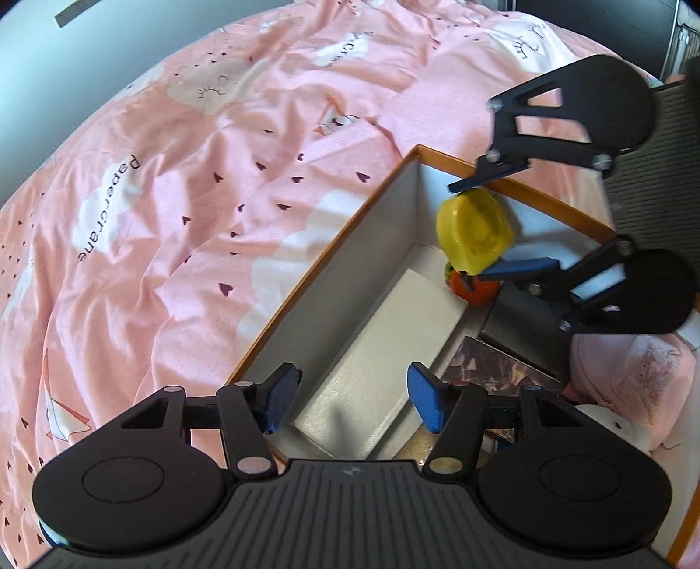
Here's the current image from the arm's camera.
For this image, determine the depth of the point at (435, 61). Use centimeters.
Approximately 33.6 centimeters
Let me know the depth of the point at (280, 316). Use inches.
Approximately 6.4 inches
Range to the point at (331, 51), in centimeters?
Approximately 51.9 centimeters
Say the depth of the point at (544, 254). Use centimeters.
Approximately 20.5 centimeters
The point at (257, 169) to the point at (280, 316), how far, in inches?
Approximately 10.4 inches
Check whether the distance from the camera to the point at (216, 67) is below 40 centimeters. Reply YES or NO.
NO
